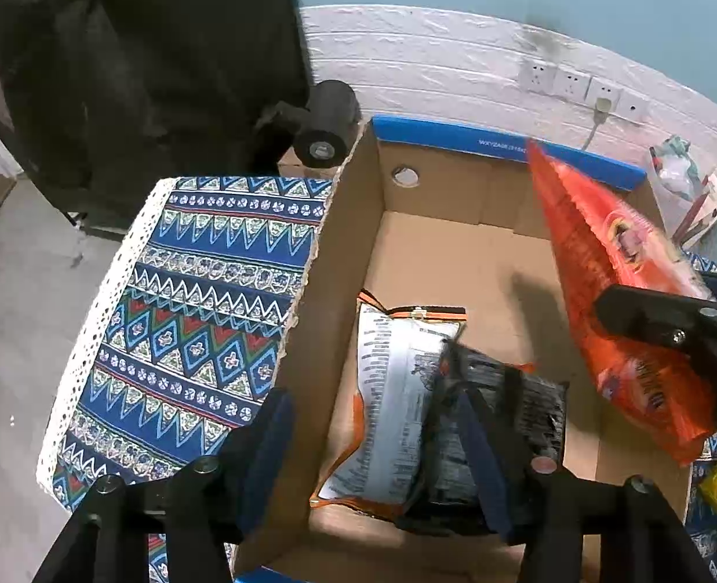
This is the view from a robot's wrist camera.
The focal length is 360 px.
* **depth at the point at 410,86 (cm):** 76.0
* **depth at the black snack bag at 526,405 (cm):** 18.1
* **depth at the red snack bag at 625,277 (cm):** 10.1
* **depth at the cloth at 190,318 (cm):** 31.4
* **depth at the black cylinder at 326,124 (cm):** 70.1
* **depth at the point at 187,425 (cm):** 26.7
